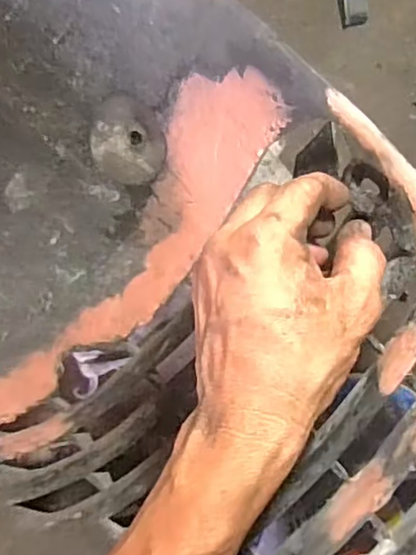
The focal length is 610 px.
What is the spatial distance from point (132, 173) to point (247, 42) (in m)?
0.145

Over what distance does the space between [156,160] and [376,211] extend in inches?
6.77

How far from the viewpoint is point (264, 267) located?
26.0cm

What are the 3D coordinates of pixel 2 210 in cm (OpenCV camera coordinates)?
(-14.7, -5.1, 46.6)

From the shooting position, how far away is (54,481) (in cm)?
37.8

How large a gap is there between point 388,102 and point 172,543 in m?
0.363

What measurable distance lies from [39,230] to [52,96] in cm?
9.7

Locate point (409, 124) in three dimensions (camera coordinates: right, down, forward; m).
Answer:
(0.165, -0.125, 0.471)

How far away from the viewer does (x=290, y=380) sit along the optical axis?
0.843 feet

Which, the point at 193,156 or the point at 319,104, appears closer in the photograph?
the point at 319,104

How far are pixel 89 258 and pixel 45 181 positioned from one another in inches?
2.71

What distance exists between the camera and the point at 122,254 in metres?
0.429

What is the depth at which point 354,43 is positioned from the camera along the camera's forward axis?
0.466 m

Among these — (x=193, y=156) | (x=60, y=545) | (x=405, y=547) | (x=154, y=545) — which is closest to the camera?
(x=154, y=545)

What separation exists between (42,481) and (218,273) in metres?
0.179

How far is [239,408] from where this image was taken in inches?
10.34

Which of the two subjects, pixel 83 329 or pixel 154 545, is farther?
pixel 83 329

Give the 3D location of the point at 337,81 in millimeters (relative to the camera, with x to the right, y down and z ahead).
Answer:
(105, -160, 469)

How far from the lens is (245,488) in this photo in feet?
0.822

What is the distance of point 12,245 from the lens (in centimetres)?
46.0

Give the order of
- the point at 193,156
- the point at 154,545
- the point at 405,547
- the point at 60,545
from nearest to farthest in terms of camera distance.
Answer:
the point at 154,545, the point at 405,547, the point at 60,545, the point at 193,156

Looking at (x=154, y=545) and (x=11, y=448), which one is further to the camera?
(x=11, y=448)

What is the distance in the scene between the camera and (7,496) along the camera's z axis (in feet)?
1.198
